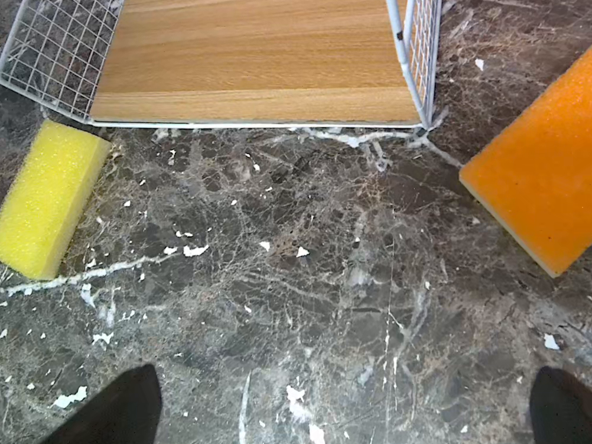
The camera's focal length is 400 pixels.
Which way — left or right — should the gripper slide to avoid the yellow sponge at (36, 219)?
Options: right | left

right

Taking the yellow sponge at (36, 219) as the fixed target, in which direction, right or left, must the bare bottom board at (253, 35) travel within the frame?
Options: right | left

left

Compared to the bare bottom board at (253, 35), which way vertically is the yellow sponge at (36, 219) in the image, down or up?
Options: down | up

down

